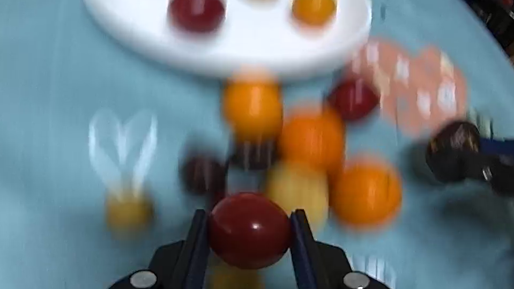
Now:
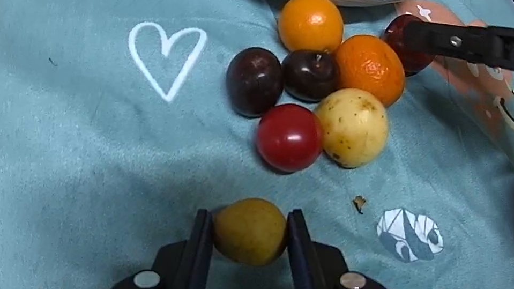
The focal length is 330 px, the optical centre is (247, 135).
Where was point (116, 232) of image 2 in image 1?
out of view
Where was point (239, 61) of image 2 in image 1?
[185, 158]
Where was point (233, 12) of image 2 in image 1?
[180, 96]
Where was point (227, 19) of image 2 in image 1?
[174, 104]
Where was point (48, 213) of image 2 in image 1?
out of view
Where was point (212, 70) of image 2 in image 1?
[164, 160]
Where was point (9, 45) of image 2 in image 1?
out of view
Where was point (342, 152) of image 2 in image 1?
hidden
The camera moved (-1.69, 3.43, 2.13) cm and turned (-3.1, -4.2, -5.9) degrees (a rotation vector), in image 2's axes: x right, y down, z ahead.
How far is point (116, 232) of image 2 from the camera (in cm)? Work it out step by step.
Match in image 1: out of view, so can't triangulate
Estimated depth ~ 12.7 cm
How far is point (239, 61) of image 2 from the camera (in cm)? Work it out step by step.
Match in image 1: (185, 158)
Lens distortion: small
Corrected for the turn = (185, 158) rotated by (3.1, 4.2, 5.9) degrees = (209, 135)
Parallax in y = 135 - 61 = 74 px
Pixels from centre = 135 - 135 = 0 px
Depth = (focal length * move down - pixels from centre * move ahead) / parallax = (330 * 3.43 - 0 * 2.13) / 74 = (1131.9 - 0) / 74 = 1131.9 / 74 = 15.3 cm
